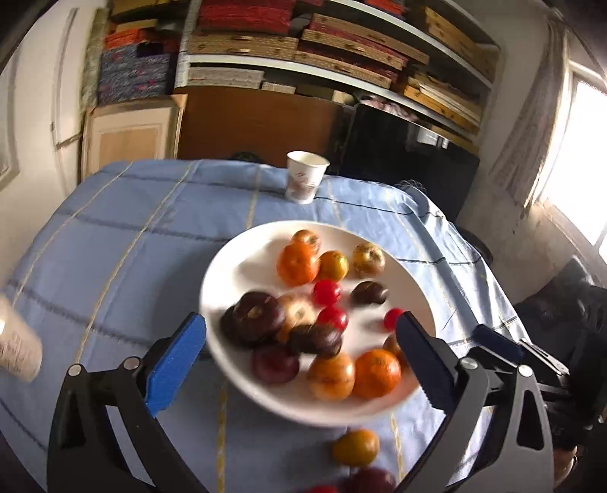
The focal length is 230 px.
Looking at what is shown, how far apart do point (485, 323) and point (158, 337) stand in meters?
0.462

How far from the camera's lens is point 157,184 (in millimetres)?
382

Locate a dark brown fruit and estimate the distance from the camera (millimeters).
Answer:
(368, 293), 260 millimeters

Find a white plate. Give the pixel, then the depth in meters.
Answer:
(235,266), 0.253 meters

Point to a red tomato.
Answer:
(334, 317)

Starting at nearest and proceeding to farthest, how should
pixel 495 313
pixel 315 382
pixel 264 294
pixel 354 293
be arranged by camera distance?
pixel 315 382
pixel 264 294
pixel 354 293
pixel 495 313

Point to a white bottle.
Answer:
(17, 341)

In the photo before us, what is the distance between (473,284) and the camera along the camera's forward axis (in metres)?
0.359

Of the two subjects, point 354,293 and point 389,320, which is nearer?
point 389,320

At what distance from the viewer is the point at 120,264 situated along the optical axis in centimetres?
23.0

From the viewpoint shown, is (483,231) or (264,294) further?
(483,231)

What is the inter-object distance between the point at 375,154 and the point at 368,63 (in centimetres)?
54.3

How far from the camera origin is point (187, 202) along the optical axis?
359 mm

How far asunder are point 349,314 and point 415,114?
1.476 metres

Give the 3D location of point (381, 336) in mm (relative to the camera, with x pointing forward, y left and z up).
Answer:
(241, -92, -98)

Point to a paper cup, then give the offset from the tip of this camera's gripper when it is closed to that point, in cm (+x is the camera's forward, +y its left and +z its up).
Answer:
(305, 176), offset (26.1, -1.0, 16.2)

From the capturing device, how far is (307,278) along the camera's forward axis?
24.9 cm

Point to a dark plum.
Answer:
(374, 480)

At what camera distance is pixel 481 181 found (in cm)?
118.7

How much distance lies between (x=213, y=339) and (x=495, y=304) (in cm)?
46.2

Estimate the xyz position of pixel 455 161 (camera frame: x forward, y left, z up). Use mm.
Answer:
(1162, -977, 561)

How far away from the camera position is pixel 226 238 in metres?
0.312

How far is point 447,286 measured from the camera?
1.118 feet
